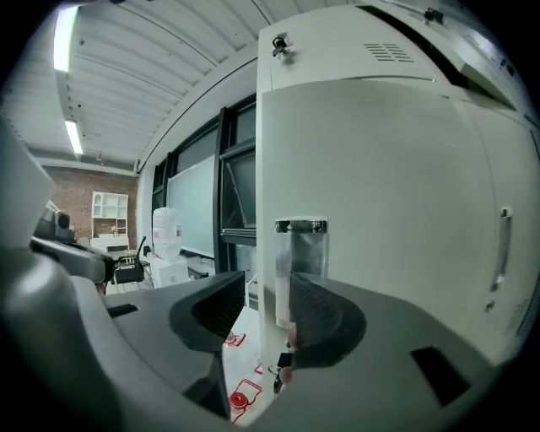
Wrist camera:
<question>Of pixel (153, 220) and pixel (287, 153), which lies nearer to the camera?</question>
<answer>That would be pixel (287, 153).</answer>
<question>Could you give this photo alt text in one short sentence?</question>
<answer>A gripper's dark jaws reach toward a clear container with a dark lid beside a large pale cabinet.</answer>
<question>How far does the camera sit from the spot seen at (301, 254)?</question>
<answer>Looks like 112 millimeters.</answer>
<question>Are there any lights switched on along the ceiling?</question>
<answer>Yes, on the left</answer>
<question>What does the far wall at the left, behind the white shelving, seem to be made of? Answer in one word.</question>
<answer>Brick</answer>
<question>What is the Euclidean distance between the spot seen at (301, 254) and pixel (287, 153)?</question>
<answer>114 millimeters</answer>
